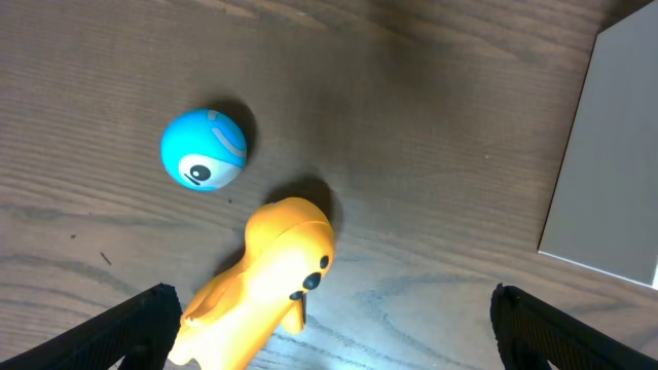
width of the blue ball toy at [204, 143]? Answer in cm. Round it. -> 6 centimeters
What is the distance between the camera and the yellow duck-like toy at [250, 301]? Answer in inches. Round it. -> 8 inches
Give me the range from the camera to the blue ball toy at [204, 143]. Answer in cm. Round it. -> 22 centimeters
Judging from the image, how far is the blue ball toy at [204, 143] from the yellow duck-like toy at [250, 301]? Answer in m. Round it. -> 0.11 meters
